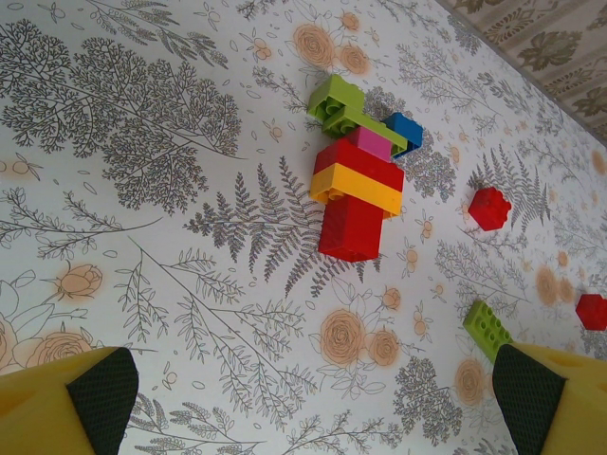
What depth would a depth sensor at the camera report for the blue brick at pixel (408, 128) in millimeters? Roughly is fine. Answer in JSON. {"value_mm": 303}
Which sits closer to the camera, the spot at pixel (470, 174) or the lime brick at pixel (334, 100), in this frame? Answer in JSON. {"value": "lime brick at pixel (334, 100)"}
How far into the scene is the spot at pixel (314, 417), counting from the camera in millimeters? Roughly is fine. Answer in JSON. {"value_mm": 251}
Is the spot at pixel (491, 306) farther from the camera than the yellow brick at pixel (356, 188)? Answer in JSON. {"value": true}
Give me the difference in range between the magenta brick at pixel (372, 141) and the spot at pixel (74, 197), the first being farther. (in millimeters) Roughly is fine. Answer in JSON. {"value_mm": 76}
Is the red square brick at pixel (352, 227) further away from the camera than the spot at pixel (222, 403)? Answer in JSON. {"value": true}
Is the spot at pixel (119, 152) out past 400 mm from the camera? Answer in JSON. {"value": false}
